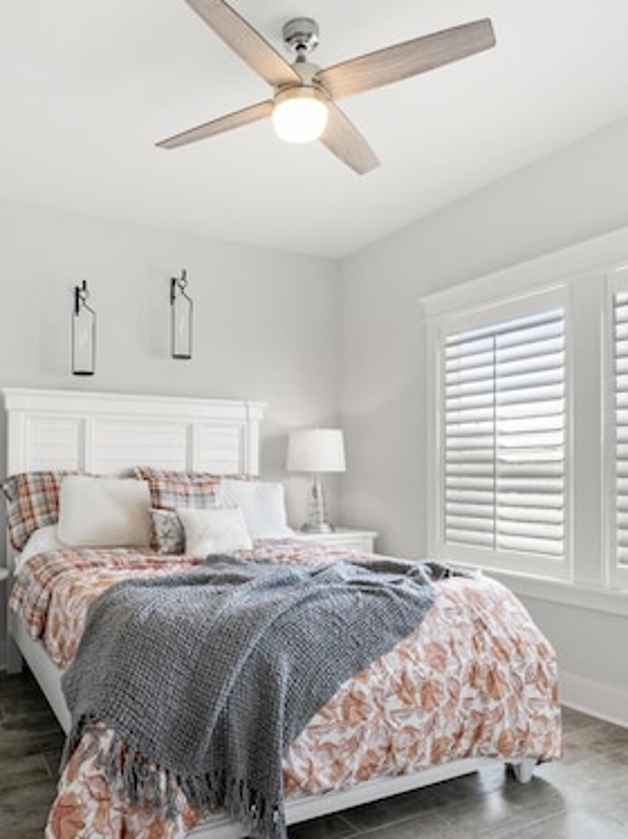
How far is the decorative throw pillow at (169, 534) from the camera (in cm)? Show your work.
Endpoints: (167, 508), (167, 554)
True size ≈ 23.7 cm
Size in pixels = 554 - 508 = 46 px
Focal length ≈ 640 px
Depth = focal length · true size / size in pixels = 640 · 23.7 / 46 = 329.7 cm
